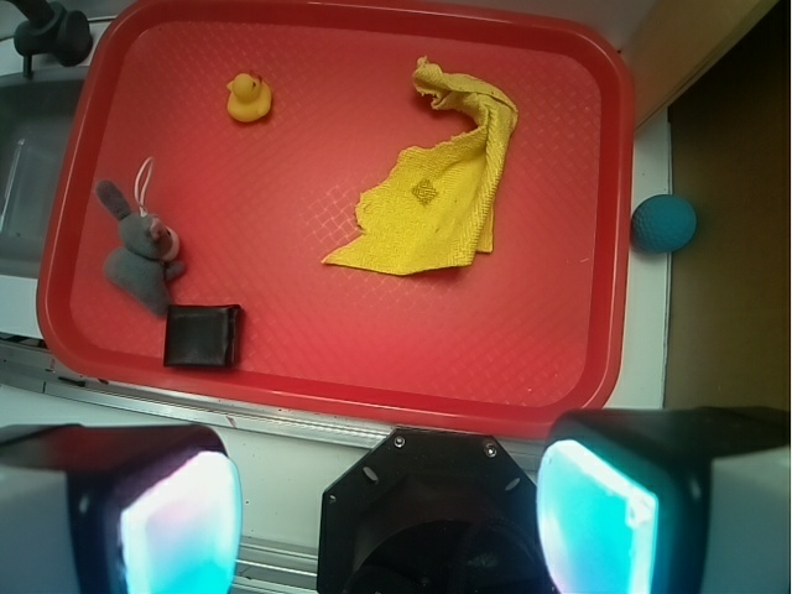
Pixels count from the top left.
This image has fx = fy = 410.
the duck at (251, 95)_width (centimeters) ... 3
